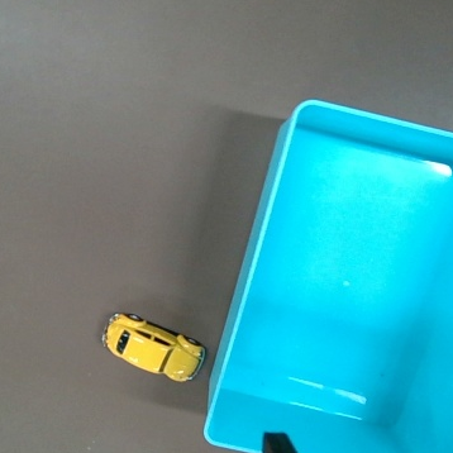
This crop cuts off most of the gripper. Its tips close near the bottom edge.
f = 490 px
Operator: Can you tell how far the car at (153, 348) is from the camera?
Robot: 51.8 centimeters
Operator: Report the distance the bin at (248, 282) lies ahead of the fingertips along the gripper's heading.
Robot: 26.1 centimeters
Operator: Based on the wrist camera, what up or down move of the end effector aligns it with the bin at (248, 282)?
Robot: up by 1.4 centimeters
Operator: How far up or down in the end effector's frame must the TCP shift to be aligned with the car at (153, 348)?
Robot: down by 6.9 centimeters
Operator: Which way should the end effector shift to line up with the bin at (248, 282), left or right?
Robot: right
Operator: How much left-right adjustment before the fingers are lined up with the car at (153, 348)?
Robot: right by 1.2 centimeters
